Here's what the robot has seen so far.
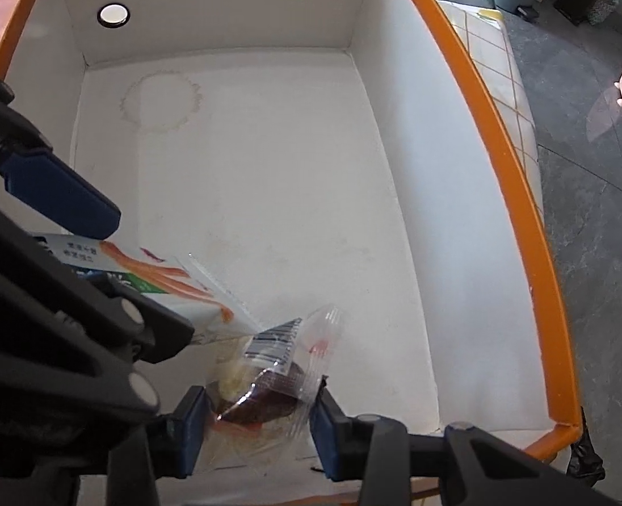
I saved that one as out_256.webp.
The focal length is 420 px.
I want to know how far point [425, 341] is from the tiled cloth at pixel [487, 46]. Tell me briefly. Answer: Roughly 12.7 inches.
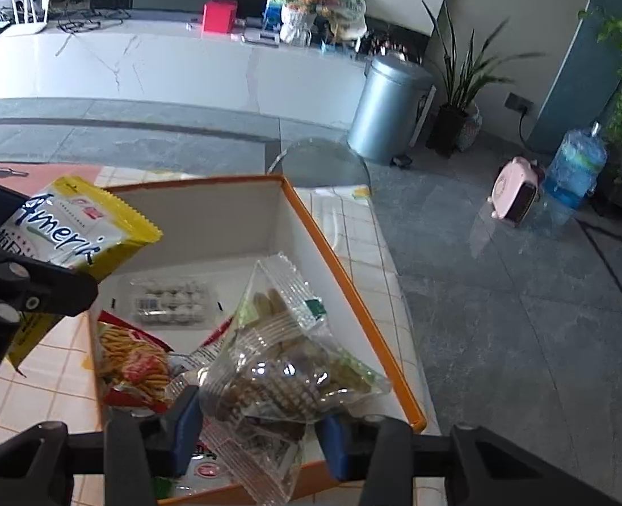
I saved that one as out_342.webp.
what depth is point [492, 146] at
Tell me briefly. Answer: Roughly 84.2 inches.
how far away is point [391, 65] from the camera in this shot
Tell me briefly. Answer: I'd say 56.8 inches.
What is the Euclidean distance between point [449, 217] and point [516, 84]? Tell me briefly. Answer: Somewhere around 40.9 inches.
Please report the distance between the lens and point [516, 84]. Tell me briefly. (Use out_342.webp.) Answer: About 75.7 inches.
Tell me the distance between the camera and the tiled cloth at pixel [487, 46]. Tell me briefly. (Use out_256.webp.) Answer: It's 14.9 inches away.
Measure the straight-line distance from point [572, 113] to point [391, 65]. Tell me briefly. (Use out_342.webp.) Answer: It's about 51.6 inches.
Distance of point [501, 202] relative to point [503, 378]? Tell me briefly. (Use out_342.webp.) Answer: 32.8 inches or so.
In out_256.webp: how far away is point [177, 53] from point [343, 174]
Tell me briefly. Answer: Approximately 6.2 inches.
